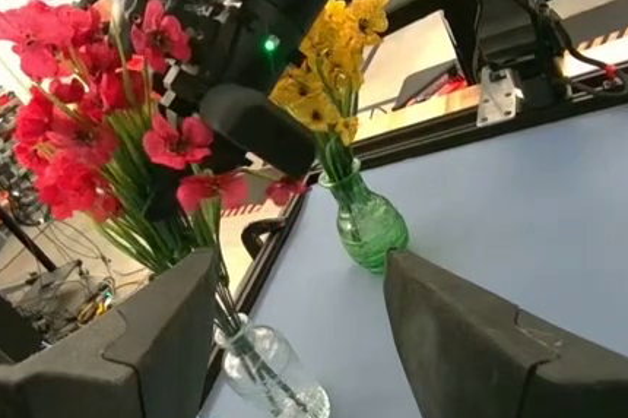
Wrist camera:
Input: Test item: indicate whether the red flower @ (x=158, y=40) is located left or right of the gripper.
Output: left
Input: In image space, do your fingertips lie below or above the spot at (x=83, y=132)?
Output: below
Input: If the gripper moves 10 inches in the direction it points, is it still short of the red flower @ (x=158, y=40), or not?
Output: no
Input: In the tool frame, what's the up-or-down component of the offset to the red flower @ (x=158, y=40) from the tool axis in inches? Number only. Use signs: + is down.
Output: -1.7
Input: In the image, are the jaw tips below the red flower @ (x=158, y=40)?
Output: yes
